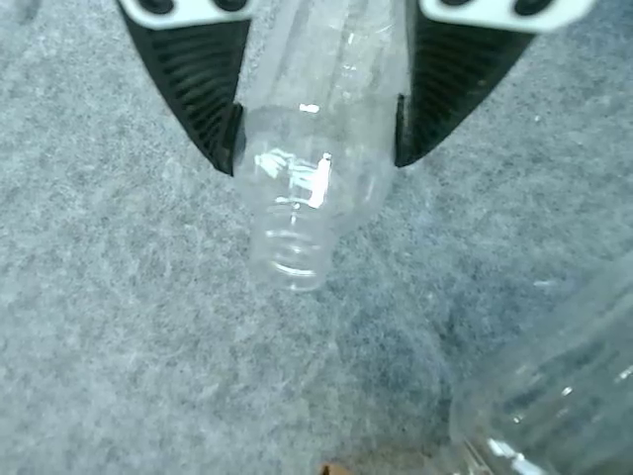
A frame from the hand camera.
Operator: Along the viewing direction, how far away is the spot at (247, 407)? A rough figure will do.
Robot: roughly 16 cm
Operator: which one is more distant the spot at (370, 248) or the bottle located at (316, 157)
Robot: the spot at (370, 248)
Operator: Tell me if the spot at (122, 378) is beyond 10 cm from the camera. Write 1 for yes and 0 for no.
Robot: 1
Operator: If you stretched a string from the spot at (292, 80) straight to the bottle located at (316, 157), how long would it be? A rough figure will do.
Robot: roughly 3 cm
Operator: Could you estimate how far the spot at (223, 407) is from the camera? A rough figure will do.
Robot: roughly 17 cm
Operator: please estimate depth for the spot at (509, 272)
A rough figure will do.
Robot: roughly 15 cm
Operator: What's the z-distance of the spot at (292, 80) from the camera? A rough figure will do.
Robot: roughly 15 cm
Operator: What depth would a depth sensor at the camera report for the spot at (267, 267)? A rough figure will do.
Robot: roughly 17 cm
